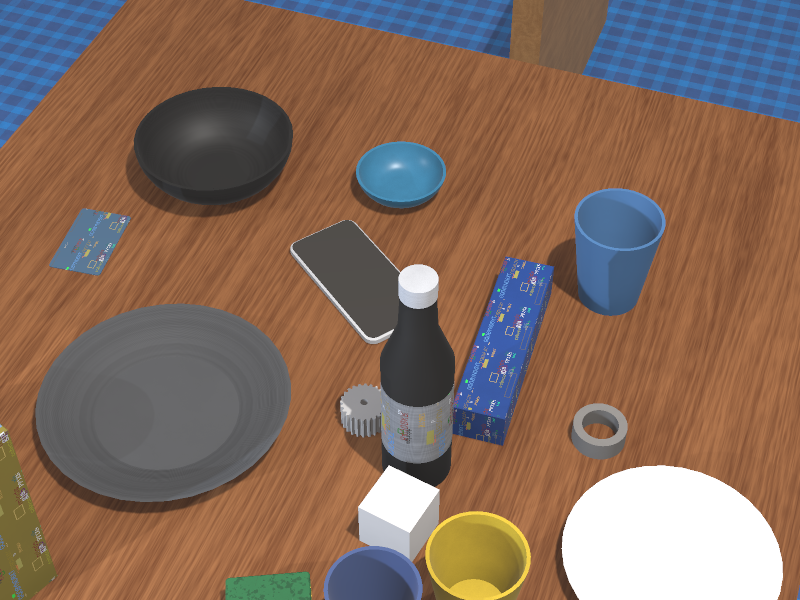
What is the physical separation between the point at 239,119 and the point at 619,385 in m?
0.51

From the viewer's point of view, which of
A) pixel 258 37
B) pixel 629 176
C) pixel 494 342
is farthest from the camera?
pixel 258 37

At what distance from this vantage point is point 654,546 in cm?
115.0

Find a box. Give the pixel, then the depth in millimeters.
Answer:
[502, 351], 1249 millimeters

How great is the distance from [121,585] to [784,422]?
0.59 m

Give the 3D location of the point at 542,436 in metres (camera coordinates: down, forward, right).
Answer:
(0.120, 1.232, 0.126)

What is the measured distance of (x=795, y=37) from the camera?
9.393 ft

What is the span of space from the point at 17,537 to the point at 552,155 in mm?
705

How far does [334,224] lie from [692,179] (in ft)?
1.25

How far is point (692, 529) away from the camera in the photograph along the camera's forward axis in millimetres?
1161

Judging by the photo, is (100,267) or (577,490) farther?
(100,267)

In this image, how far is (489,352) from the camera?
124.8 cm

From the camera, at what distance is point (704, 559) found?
3.744 ft

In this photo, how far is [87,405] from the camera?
1249 mm

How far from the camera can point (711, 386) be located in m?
1.27

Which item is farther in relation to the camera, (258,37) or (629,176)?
(258,37)

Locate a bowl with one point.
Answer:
(401,174)

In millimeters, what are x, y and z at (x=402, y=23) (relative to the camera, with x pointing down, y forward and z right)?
(-574, 2898, 5)

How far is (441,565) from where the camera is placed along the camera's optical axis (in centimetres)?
109.6
